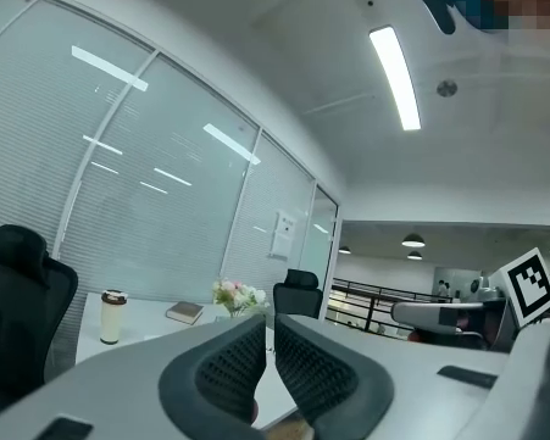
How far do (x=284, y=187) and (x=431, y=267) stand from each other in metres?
6.34

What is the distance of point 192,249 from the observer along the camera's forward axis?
1298mm

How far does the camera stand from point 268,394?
1.588 feet

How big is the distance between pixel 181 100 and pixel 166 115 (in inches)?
7.21

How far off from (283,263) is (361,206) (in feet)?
6.76

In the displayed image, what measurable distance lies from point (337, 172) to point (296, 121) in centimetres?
135.4

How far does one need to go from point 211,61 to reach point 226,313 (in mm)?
2138

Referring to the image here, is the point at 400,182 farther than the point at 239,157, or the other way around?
the point at 400,182

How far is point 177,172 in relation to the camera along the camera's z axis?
3.958 ft

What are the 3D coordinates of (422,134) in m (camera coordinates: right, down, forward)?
(2.521, -1.475, 2.545)

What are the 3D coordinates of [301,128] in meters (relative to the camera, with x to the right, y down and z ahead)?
(0.371, -1.259, 2.395)

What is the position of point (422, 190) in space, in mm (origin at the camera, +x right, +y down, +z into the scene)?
(2560, -524, 2728)

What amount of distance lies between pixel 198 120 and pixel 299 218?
1.59m

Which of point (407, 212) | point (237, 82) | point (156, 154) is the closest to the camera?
point (156, 154)

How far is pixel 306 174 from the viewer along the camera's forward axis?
2488 millimetres

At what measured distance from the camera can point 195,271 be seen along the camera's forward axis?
1314 mm

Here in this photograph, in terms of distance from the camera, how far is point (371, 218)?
3.11 metres

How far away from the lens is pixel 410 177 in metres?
2.92

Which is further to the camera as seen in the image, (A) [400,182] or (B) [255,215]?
(A) [400,182]

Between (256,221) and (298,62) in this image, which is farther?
(298,62)

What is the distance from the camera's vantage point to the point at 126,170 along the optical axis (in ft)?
3.10

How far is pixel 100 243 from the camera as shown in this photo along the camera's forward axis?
0.84m

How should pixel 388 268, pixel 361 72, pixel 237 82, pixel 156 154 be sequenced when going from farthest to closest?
1. pixel 388 268
2. pixel 361 72
3. pixel 237 82
4. pixel 156 154
